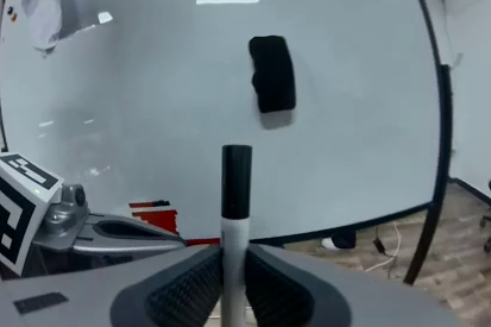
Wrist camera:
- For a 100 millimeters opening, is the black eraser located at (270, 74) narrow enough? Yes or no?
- yes
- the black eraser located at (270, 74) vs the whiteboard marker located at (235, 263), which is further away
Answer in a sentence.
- Comparing the whiteboard marker located at (235, 263) and the black eraser located at (270, 74), the more distant object is the black eraser.
